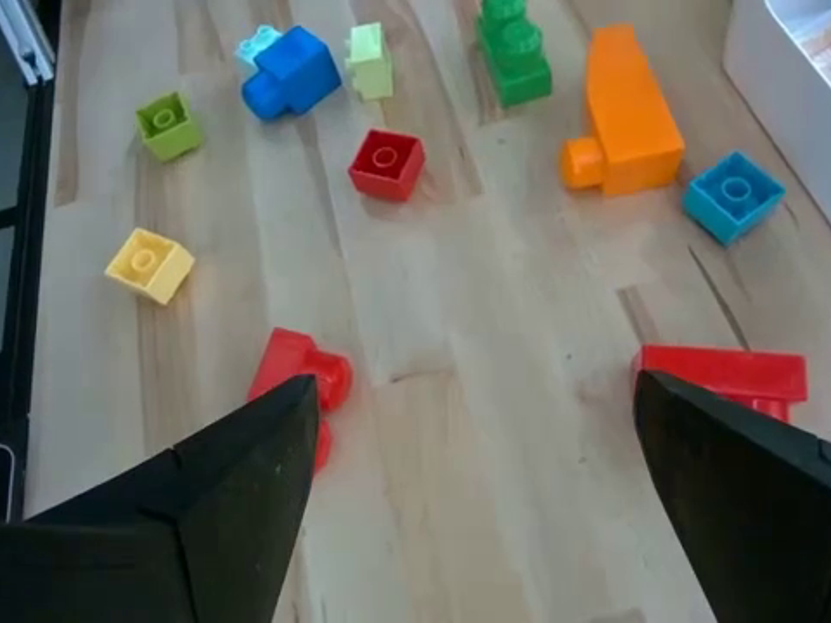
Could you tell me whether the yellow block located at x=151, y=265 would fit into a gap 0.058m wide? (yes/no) yes
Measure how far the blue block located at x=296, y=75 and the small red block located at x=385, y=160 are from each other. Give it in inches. 3.3in
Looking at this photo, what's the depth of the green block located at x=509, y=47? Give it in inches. 12.5in
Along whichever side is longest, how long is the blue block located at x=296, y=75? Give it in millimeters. 62mm
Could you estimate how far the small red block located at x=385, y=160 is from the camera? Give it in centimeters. 32.2cm
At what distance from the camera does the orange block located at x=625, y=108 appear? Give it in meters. 0.292m
